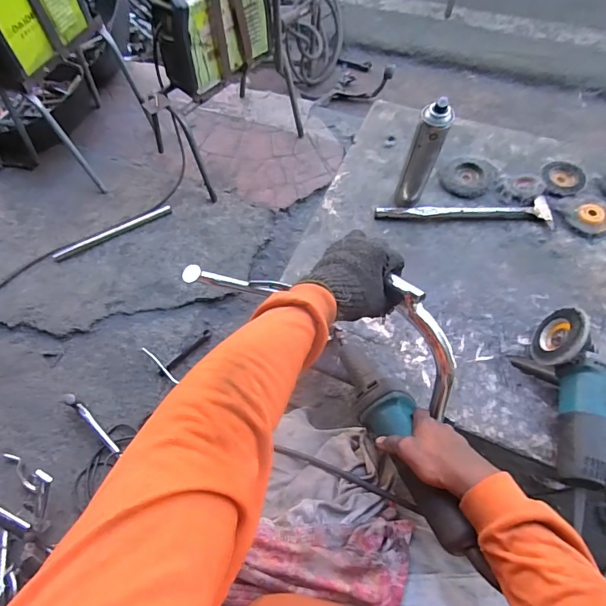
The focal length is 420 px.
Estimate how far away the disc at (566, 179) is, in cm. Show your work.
Opposite edges: (541, 177), (586, 177)
Real size: about 8.7 cm
Size in pixels = 586 - 541 = 45 px
Distance from the camera = focal length * real size / size in pixels = 420 * 8.7 / 45 = 81.2 cm
